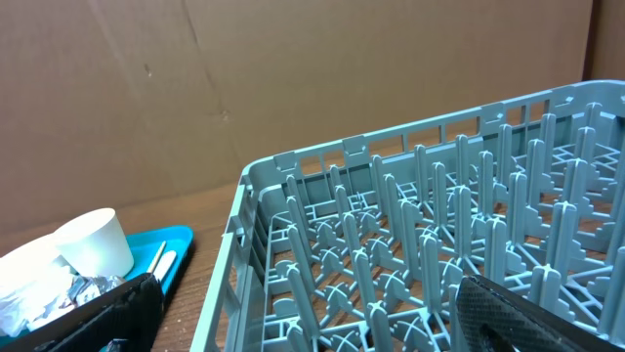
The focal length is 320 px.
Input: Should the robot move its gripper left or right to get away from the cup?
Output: Right.
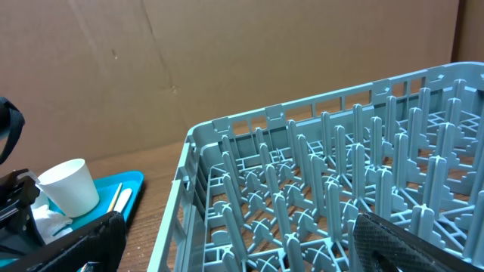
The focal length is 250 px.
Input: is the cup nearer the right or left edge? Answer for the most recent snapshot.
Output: Left.
